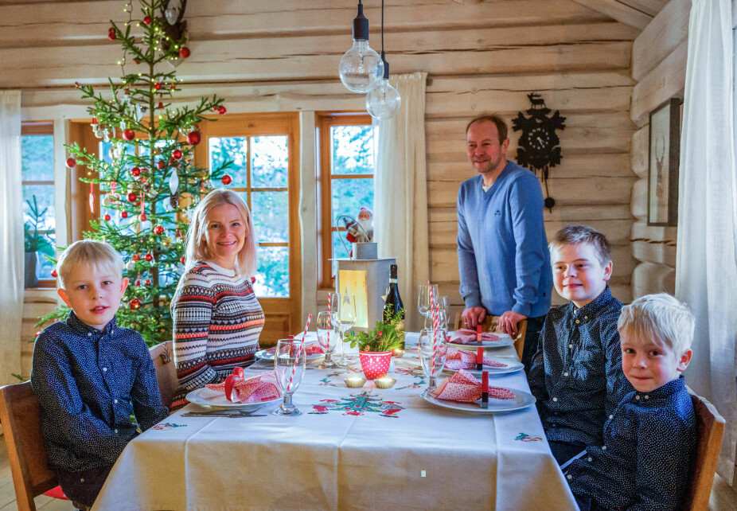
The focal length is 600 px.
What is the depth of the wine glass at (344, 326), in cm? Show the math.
Edges: (346, 292), (346, 366)
Real span ≈ 26.0 cm
Span in pixels = 366 - 292 = 74 px
Distance = focal length × real span / span in pixels = 600 × 26.0 / 74 = 210.8 cm
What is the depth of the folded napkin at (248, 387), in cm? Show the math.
Edges: (205, 386), (277, 386)
Real span ≈ 19.5 cm
Span in pixels = 277 - 205 = 72 px
Distance = focal length × real span / span in pixels = 600 × 19.5 / 72 = 162.5 cm
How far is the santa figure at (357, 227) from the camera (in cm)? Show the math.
Edges: (361, 207), (361, 242)
Real span ≈ 17.6 cm
Span in pixels = 242 - 207 = 35 px
Distance = focal length × real span / span in pixels = 600 × 17.6 / 35 = 301.7 cm
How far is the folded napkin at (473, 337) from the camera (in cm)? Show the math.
Edges: (450, 335), (503, 340)
Real span ≈ 22.2 cm
Span in pixels = √((503 - 450)² + (340 - 335)²) = 53 px
Distance = focal length × real span / span in pixels = 600 × 22.2 / 53 = 251.3 cm
